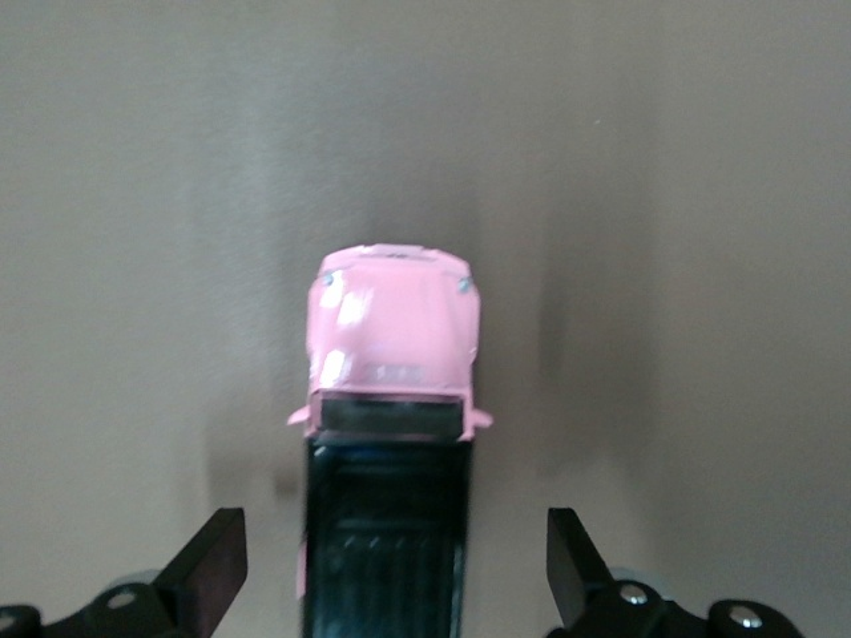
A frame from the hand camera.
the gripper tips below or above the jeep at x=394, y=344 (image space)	below
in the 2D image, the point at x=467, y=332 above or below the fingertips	above
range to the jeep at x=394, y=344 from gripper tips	6 cm
